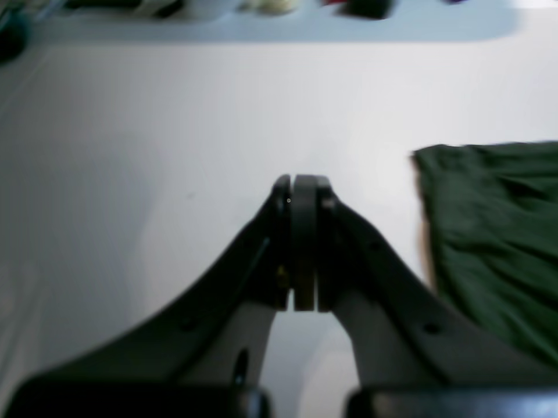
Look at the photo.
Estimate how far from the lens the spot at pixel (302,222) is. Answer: around 0.092 m
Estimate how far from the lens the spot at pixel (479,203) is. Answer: around 0.306 m
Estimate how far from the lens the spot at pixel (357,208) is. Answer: around 0.332 m
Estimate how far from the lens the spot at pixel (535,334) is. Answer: around 0.241 m
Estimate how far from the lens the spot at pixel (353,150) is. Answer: around 0.369 m
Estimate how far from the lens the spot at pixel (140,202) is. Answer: around 0.382 m
